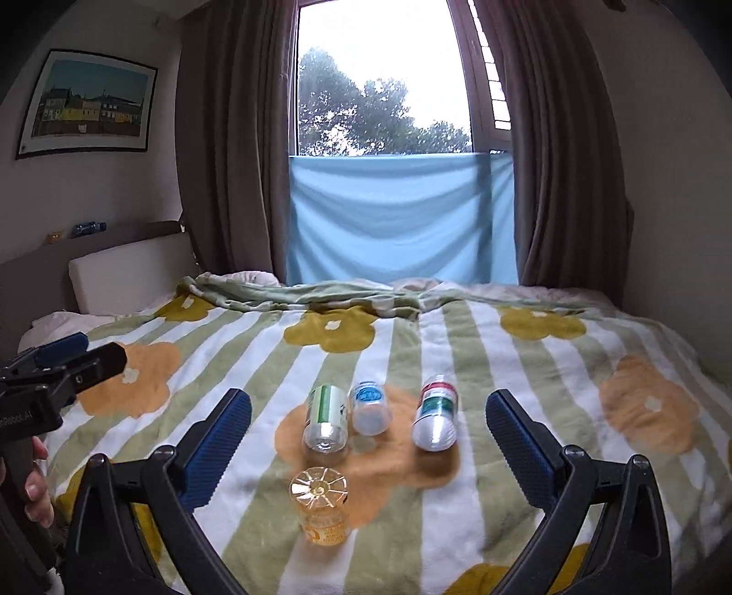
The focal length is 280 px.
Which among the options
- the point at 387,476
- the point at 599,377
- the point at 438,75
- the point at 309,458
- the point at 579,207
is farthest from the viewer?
the point at 438,75

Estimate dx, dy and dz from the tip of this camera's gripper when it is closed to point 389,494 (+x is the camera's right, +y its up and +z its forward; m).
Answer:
(0.025, -0.180, 0.154)

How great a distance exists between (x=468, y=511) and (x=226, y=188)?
52.54 inches

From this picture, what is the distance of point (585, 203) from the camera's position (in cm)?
85.5

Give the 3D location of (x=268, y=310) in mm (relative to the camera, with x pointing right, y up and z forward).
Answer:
(-306, 3, 840)

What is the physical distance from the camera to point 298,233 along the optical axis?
1.238 meters

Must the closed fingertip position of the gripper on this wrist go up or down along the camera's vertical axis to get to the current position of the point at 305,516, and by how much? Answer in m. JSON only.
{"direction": "down", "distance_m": 0.161}

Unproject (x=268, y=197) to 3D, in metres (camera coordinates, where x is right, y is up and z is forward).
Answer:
(-0.424, 0.488, 1.085)

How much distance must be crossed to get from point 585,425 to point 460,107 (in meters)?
1.339

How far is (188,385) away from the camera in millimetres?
489

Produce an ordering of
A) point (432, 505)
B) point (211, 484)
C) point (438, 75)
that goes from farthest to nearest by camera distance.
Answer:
point (438, 75)
point (432, 505)
point (211, 484)

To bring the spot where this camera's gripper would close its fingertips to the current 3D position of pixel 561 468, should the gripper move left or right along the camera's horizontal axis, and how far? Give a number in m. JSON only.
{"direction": "right", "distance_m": 0.054}

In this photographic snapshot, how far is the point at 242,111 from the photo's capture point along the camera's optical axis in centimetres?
91.7

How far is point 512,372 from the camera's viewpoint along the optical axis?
1.566 ft

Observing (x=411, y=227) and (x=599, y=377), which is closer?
(x=599, y=377)

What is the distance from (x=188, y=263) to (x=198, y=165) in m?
0.481

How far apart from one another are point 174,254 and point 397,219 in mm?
1010

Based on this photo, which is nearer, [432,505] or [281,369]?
[432,505]

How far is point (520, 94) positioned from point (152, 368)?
1.521 metres

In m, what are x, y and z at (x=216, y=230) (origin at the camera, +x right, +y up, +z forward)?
(-0.704, 0.377, 1.144)

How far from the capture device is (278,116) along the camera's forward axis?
3.138 ft

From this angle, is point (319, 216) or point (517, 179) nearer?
point (517, 179)

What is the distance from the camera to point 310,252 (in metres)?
1.262

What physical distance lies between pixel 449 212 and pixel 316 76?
96.8 centimetres

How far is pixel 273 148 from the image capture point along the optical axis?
1005 millimetres

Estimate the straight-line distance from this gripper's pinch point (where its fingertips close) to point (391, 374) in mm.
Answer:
423

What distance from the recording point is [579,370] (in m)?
0.429
